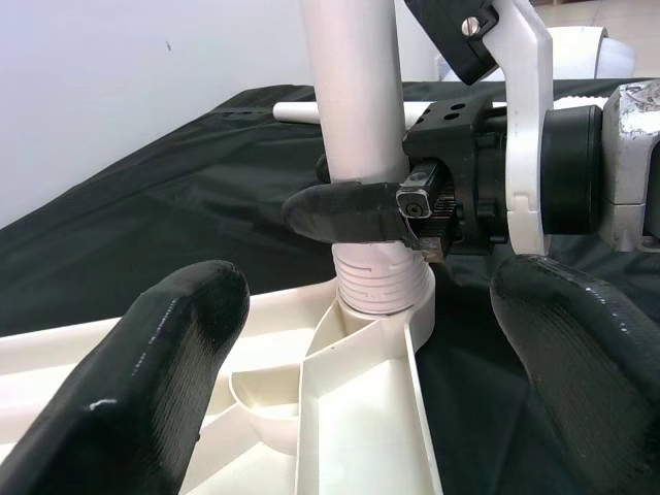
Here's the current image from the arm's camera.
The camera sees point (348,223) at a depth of 17.0 centimetres.
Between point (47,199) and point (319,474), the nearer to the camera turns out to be point (319,474).
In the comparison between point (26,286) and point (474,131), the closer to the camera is point (474,131).
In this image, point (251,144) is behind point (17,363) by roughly 25.2 centimetres.
